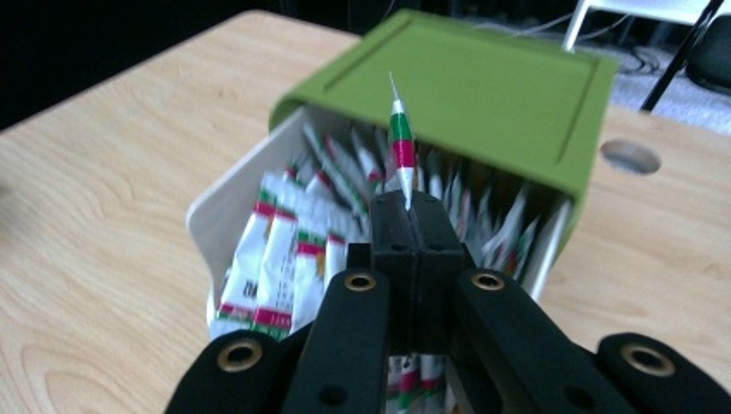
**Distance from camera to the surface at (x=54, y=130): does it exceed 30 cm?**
Yes.

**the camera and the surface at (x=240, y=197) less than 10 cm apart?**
No.

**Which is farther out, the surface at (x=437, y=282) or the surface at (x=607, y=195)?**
The surface at (x=607, y=195).

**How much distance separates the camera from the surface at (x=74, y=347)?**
Around 23.7 cm.

